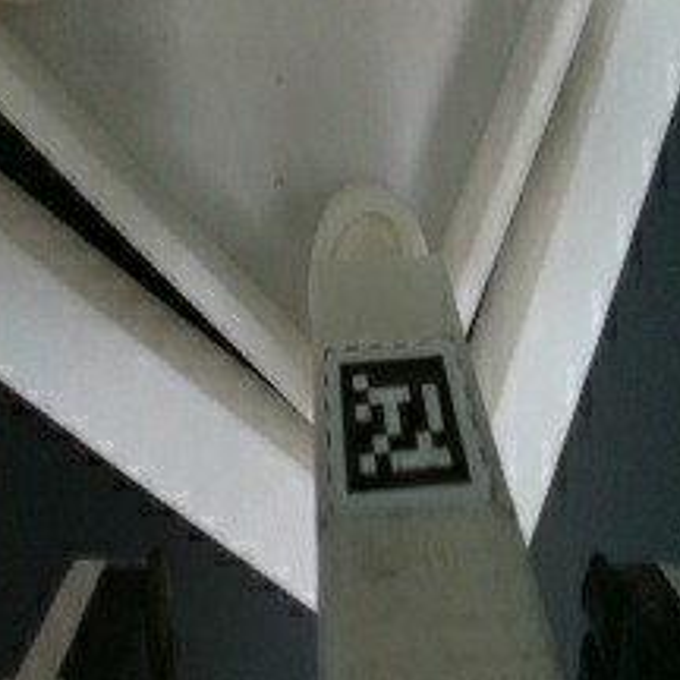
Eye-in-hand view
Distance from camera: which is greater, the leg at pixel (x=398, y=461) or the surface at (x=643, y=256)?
surface at (x=643, y=256)

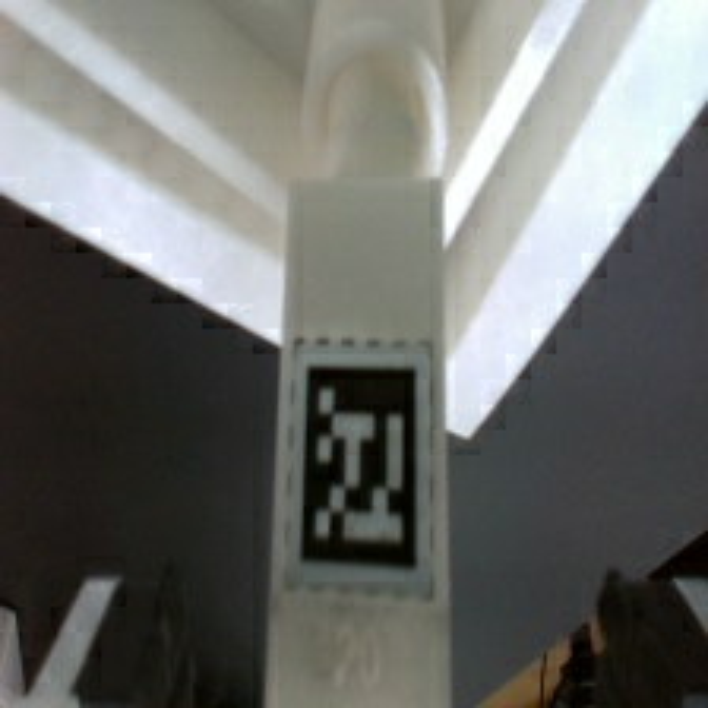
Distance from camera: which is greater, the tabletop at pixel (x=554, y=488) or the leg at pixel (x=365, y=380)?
tabletop

